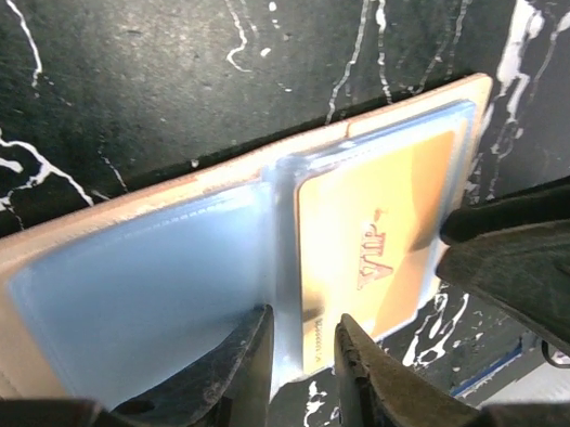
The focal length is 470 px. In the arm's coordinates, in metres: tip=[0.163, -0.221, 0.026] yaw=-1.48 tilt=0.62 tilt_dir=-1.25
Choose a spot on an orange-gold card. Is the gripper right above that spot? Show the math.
Orange-gold card: at (368, 205)
Where the gripper would land: (292, 308)
Offset right in the image ≈ 0.029 m
Offset up in the image ≈ 0.030 m
Image right, in the arm's axes = (cos(yaw), sin(yaw)) = (cos(-1.48), sin(-1.48)) = (0.091, -0.996)
Image up, in the arm's axes = (-sin(yaw), cos(yaw)) = (0.996, 0.091)
Move = offset right × image right + offset up × image up = 0.029 × (0.091, -0.996) + 0.030 × (0.996, 0.091) = (0.033, -0.026) m
Goal = tip + move = (0.163, -0.221) + (0.033, -0.026) = (0.196, -0.247) m
Length of the move = √(0.033² + (-0.026)²) = 0.042 m
Lined up (within 0.02 m)? 0.042 ≥ 0.02, so no
